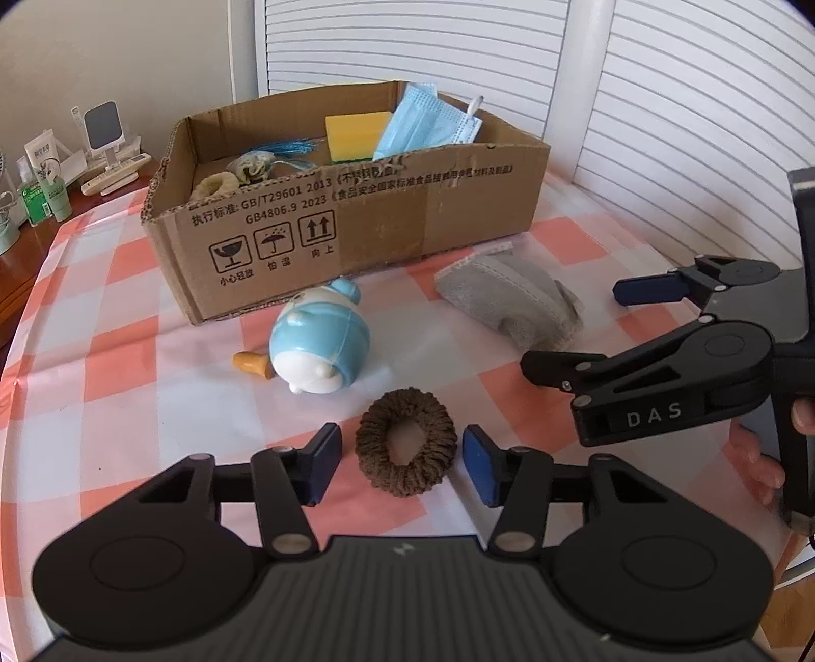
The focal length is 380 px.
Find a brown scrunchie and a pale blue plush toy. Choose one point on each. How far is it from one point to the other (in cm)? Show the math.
Brown scrunchie: pixel (408, 479), depth ≈ 13.9 cm
Pale blue plush toy: pixel (321, 336), depth ≈ 15.0 cm
Difference in the image plane ≈ 6.5 cm
Depth difference = 15.0 − 13.9 = 1.1 cm
Distance = √(difference in the image plane² + depth difference²) = √(6.5² + 1.1²) = 6.6 cm
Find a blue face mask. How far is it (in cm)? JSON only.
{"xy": [423, 120], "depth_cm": 22.9}
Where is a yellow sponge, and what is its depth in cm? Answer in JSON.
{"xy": [352, 136], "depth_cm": 28.2}
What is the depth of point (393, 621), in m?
0.041
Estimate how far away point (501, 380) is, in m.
0.188
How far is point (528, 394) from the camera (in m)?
0.183
